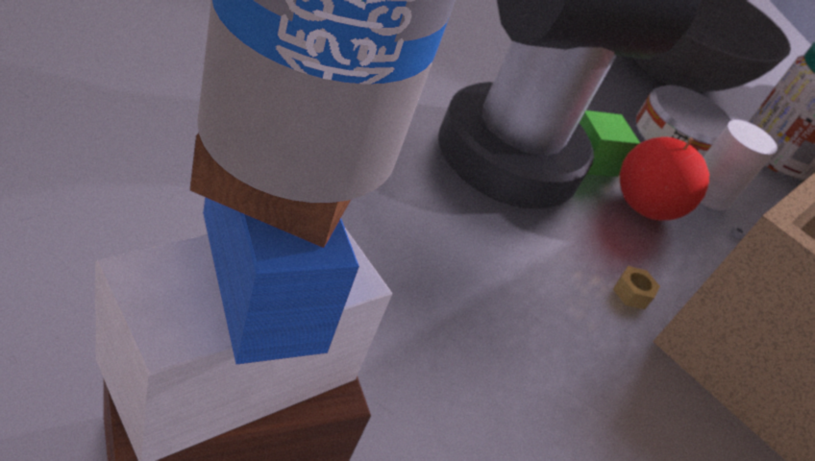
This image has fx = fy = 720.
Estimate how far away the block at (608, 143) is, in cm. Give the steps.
True span ≈ 5.1 cm
Endpoints: (605, 175), (611, 113)
Span in the image = √((611 − 605)² + (175 − 113)²) = 62 px
Distance from the camera = focal length × true span / span in the image = 720 × 5.1 / 62 = 59.2 cm
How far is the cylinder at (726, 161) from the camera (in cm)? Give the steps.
True span ≈ 4.2 cm
Endpoints: (710, 148), (750, 181)
Span in the image = √((750 − 710)² + (181 − 148)²) = 52 px
Distance from the camera = focal length × true span / span in the image = 720 × 4.2 / 52 = 58.2 cm
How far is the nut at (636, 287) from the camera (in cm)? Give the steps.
True span ≈ 2.5 cm
Endpoints: (621, 276), (652, 299)
Span in the image = √((652 − 621)² + (299 − 276)²) = 39 px
Distance from the camera = focal length × true span / span in the image = 720 × 2.5 / 39 = 46.2 cm
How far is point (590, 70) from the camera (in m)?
0.486
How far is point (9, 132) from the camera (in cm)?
44.6
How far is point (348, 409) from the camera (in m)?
0.309
